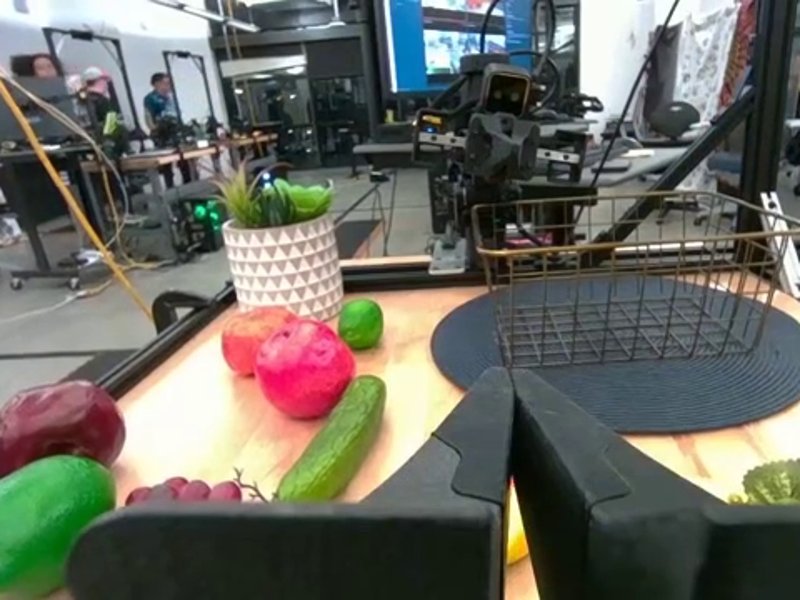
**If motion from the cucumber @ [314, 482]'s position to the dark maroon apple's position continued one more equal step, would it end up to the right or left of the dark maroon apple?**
left

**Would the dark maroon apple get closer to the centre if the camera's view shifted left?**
yes

